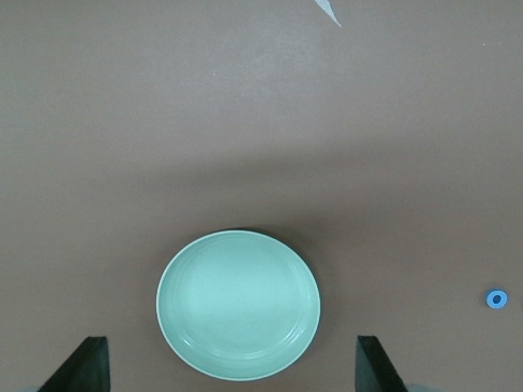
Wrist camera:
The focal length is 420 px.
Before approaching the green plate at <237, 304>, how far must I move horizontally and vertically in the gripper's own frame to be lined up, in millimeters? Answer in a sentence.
Aligning the claw with the green plate at <237, 304> in the gripper's own frame takes 18 mm left and 117 mm down.

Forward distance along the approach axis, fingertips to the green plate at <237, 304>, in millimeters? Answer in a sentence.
Moving straight along its axis, the tool tip reaches the level of the green plate at <237, 304> after 355 mm.

